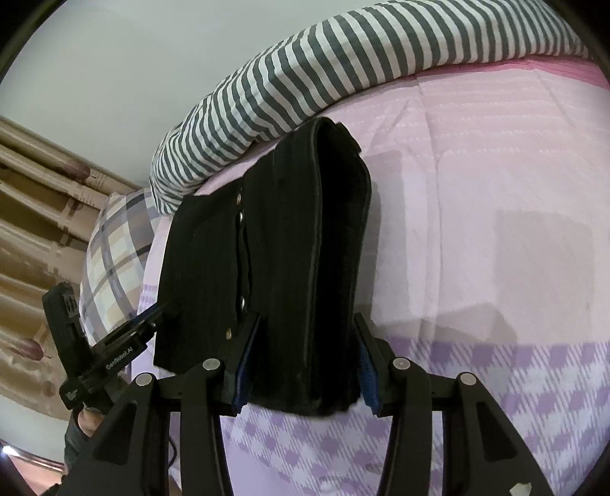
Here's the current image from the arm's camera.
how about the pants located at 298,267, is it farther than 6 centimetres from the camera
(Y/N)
Y
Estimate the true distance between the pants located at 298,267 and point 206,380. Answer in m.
0.069 metres
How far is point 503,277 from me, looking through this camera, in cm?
9.7 centimetres
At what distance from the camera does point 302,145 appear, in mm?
124 millimetres
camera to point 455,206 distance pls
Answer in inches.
5.0 inches
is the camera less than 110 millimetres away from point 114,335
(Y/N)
N
